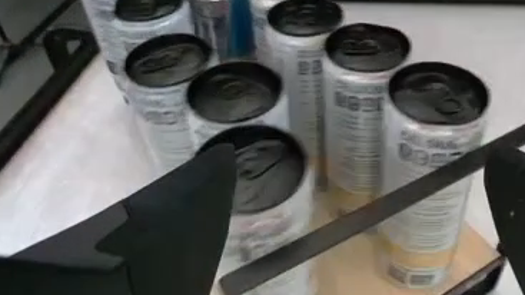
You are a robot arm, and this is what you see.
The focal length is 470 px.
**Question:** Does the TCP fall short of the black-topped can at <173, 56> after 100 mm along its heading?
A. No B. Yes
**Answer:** B

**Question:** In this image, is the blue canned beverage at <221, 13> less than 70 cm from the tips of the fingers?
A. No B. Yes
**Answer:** B

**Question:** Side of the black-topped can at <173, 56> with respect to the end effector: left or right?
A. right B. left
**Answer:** B

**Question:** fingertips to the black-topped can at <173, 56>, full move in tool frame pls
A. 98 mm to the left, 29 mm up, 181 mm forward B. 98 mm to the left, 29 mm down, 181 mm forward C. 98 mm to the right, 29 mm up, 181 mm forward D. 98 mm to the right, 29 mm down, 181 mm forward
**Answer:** B

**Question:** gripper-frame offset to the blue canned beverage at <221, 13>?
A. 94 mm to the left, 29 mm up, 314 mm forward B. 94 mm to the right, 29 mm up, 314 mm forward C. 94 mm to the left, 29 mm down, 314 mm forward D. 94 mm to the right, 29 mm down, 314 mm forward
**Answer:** C

